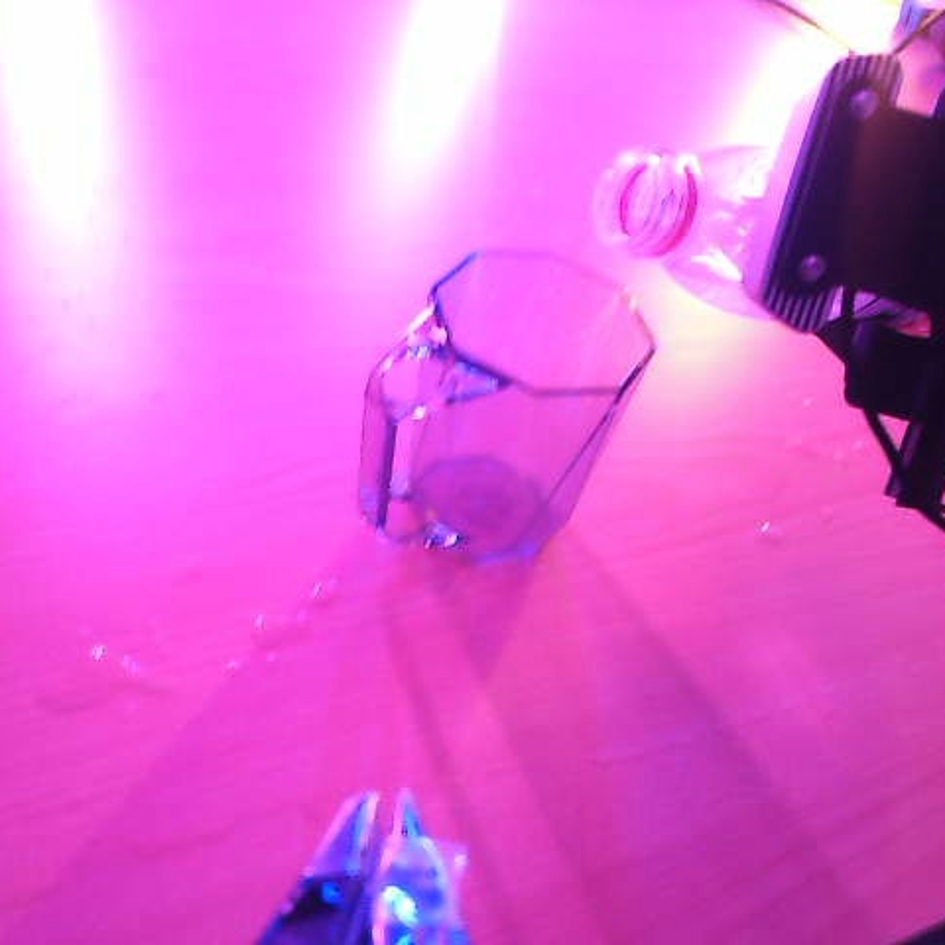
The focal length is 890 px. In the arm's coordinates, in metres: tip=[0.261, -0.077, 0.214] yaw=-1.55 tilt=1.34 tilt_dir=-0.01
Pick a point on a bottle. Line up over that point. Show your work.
Bottle: at (680, 207)
Spot straight below the gripper: below the image
Error right in the image ≈ 0.081 m
Error up in the image ≈ 0.242 m
Image right, in the arm's axes = (cos(yaw), sin(yaw)) = (cos(-1.55), sin(-1.55)) = (0.021, -1.000)
Image up, in the arm's axes = (-sin(yaw), cos(yaw)) = (1.000, 0.021)
Move = error right × image right + error up × image up = 0.081 × (0.021, -1.000) + 0.242 × (1.000, 0.021) = (0.244, -0.076) m
Target = tip + move = (0.261, -0.077) + (0.244, -0.076) = (0.505, -0.153) m
Distance to move = √(0.244² + (-0.076)²) = 0.256 m
Lined up before the move (within 0.02 m)? 0.256 ≥ 0.02, so no
